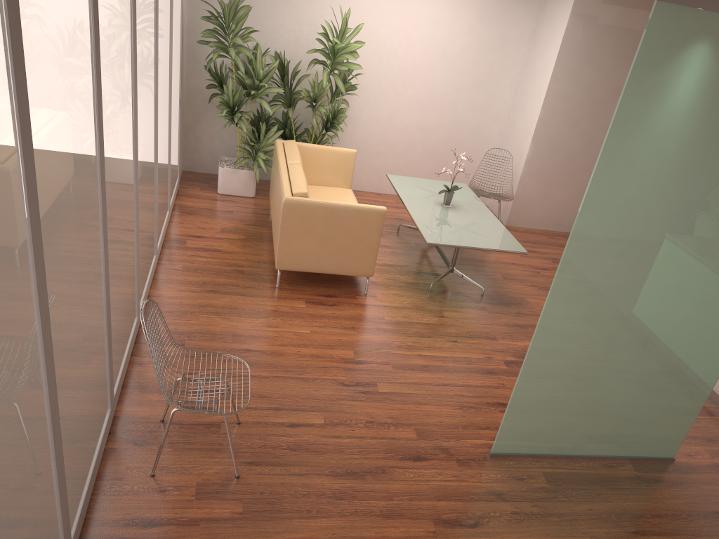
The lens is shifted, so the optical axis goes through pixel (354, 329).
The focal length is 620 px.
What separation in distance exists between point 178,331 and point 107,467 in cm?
142

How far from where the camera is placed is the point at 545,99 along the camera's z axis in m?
6.98

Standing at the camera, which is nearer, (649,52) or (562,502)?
(649,52)

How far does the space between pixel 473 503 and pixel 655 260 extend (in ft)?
5.40

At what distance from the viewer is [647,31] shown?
265 centimetres

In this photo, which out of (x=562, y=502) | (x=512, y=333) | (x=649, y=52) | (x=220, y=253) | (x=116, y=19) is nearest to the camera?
(x=649, y=52)

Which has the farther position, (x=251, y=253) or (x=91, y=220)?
(x=251, y=253)

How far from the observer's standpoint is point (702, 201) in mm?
3129

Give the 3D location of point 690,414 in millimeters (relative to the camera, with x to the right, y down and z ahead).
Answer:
(2129, 538, 3932)

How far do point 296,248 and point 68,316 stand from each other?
2.89m

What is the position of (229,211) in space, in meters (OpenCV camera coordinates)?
(-1.34, -1.26, 6.63)

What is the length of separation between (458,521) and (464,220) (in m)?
3.35

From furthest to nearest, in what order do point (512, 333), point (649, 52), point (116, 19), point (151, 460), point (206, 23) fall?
point (206, 23) > point (512, 333) > point (151, 460) > point (116, 19) > point (649, 52)

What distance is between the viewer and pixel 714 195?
123 inches

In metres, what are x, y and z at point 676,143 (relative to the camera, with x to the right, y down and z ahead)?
(1.53, -0.88, 2.94)

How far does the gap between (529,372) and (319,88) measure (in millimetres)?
4306

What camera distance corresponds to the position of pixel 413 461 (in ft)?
12.2

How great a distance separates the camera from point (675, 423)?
3957 millimetres

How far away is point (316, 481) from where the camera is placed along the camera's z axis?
135 inches

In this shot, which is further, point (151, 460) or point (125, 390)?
point (125, 390)

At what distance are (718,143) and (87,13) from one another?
2860 millimetres

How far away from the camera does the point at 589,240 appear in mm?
3151

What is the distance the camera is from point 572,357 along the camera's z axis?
140 inches
